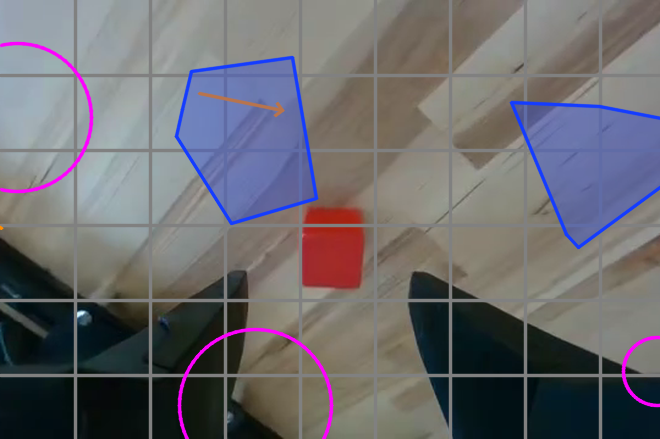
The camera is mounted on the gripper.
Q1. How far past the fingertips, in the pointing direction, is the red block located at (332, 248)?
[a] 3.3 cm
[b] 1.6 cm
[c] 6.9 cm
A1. c

